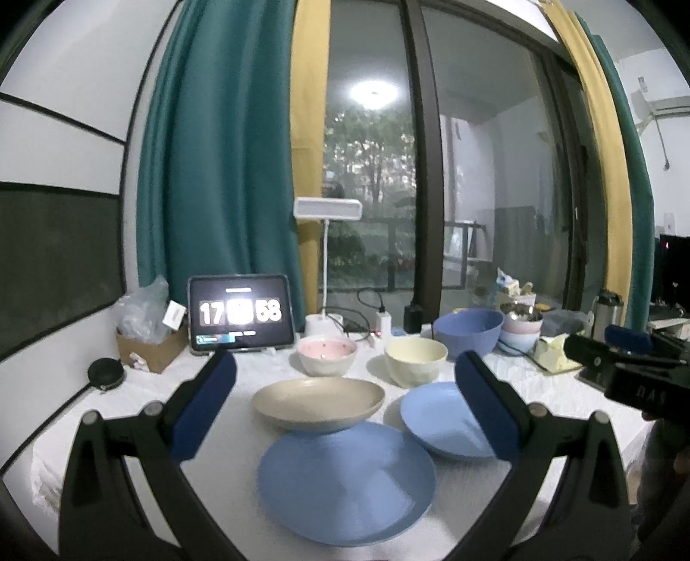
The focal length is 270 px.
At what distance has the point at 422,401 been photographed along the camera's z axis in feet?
1.201

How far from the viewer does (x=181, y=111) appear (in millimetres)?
484

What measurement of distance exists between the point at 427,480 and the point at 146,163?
2.636 feet

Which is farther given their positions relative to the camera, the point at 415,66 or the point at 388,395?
the point at 415,66

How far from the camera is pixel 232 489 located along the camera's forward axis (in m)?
0.207

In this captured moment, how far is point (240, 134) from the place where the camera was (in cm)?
55.3

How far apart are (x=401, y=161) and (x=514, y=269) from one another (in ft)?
2.006

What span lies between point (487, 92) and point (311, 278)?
38.32 inches

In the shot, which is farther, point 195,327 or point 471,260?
point 471,260

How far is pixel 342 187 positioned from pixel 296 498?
0.758m

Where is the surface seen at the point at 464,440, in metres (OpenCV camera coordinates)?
(0.167, 0.223, 0.286)

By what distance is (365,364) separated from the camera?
0.550m

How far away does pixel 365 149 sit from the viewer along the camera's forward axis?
752 mm

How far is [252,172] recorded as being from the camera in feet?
1.906

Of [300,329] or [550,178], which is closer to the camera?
[300,329]

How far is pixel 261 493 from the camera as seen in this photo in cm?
19.2

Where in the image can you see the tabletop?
(129,410)

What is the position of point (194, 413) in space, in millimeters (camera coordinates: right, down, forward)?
(-50, 45, 70)
